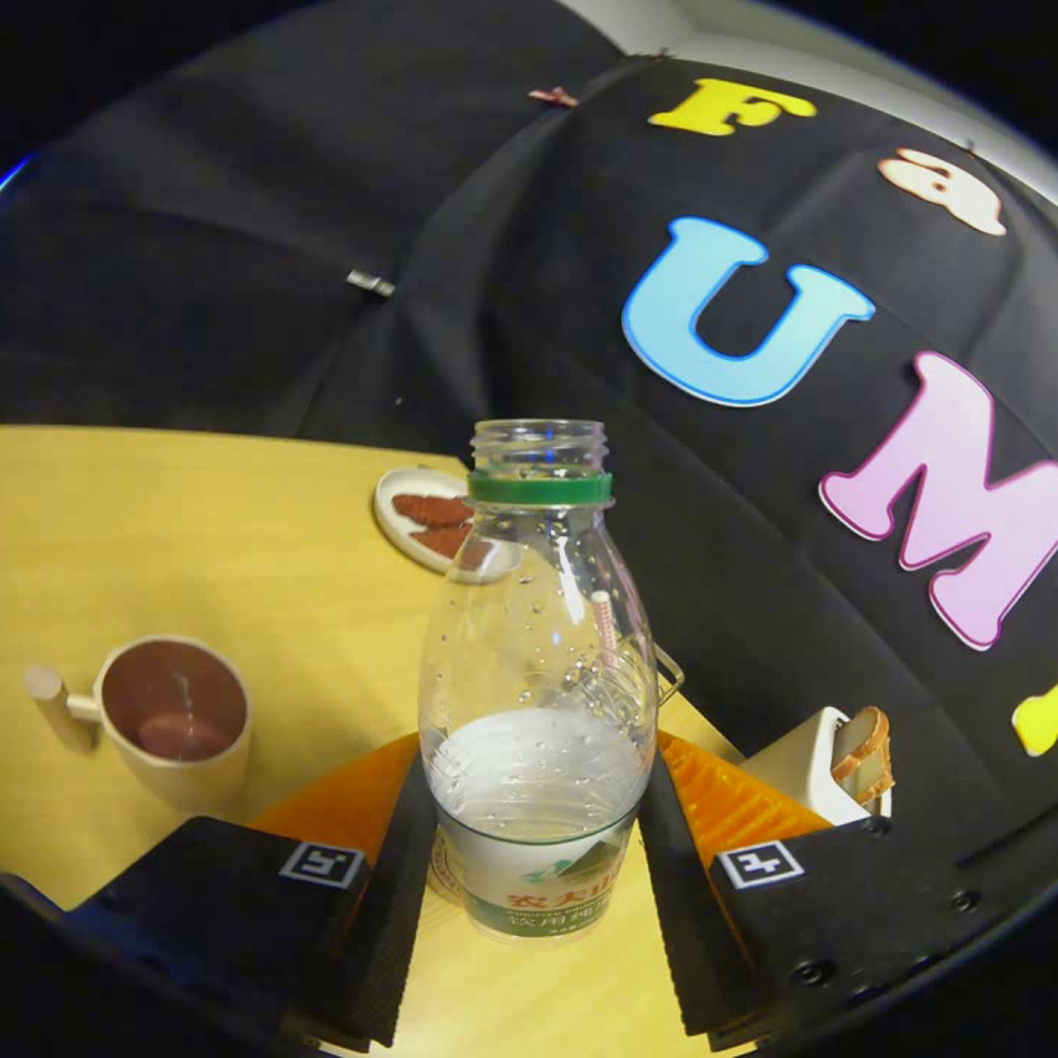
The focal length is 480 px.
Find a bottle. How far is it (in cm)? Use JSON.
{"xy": [538, 685], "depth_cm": 9.4}
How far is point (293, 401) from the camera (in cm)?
89.1
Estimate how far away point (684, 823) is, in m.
0.088
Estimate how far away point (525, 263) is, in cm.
71.9
